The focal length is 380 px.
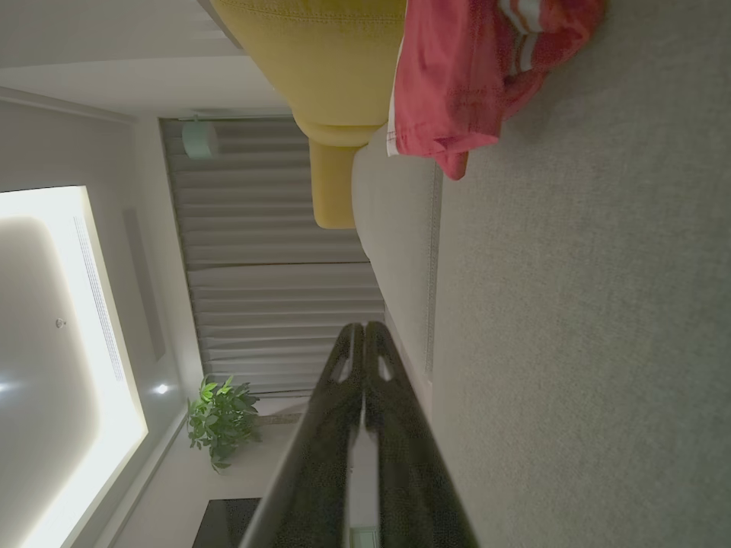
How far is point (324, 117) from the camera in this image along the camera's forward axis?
139.5cm

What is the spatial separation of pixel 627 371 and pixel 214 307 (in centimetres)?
433.1

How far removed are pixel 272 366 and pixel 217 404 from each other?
870 mm

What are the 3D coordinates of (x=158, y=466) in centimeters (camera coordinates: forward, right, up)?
(334.3, -195.4, -182.0)

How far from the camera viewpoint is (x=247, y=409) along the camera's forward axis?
3.65m

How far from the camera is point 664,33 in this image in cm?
13.1

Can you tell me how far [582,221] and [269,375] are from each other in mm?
4504

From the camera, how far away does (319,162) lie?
2855 millimetres

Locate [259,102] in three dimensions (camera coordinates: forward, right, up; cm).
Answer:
(291.0, -80.1, 129.0)

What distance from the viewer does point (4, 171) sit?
2.20m

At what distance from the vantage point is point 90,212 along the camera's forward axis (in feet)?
9.11

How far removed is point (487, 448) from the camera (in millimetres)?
268

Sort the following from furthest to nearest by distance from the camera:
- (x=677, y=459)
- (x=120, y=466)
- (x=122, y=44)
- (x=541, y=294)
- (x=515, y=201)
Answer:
(x=120, y=466), (x=122, y=44), (x=515, y=201), (x=541, y=294), (x=677, y=459)

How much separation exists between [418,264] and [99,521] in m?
3.46

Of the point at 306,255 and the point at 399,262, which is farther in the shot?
the point at 306,255

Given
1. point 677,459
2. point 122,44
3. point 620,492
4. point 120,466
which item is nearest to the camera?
point 677,459

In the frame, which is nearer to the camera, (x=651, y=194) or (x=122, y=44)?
(x=651, y=194)

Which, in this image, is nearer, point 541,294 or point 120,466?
point 541,294

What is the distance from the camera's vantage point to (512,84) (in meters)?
0.20

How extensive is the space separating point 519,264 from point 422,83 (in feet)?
0.39

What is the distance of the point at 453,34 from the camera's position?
7.10 inches

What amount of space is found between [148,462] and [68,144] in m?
2.79

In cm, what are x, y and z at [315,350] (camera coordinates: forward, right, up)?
(430.5, -58.2, -89.4)
